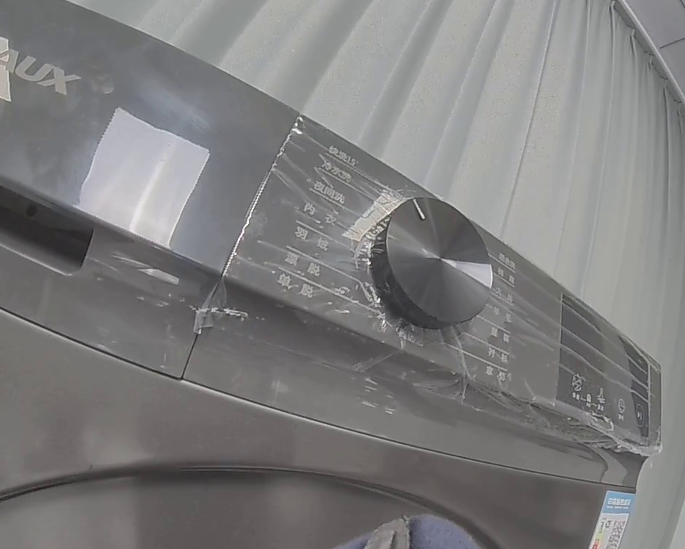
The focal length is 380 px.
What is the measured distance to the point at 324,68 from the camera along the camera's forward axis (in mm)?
813

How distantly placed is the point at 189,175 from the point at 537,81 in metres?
1.368

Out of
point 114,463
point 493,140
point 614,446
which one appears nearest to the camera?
point 114,463

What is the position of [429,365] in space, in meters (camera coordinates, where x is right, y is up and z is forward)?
(0.038, -0.040, 0.162)

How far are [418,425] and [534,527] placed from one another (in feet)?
0.416

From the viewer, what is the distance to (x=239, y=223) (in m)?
0.141

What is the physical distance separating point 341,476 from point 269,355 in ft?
0.203

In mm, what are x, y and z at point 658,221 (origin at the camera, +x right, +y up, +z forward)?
(1457, 297, 1419)

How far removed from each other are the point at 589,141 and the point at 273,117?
4.818ft

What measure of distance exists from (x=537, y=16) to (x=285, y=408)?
1.657m

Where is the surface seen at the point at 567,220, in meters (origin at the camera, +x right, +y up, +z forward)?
(0.708, 0.192, 1.088)

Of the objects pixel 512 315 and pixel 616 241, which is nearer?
pixel 512 315

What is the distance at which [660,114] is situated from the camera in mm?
1629

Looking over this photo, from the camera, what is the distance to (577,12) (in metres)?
1.350

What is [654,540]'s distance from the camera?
1.290 meters

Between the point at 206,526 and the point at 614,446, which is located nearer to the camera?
the point at 206,526

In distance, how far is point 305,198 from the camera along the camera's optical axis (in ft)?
0.518

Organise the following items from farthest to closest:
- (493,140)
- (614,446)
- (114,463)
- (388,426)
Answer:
(493,140) > (614,446) > (388,426) > (114,463)

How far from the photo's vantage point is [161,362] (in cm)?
12.9

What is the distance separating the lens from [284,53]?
77.3cm

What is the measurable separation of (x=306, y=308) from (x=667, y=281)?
1.976 m

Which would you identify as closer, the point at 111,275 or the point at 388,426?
the point at 111,275

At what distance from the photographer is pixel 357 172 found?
6.89 inches
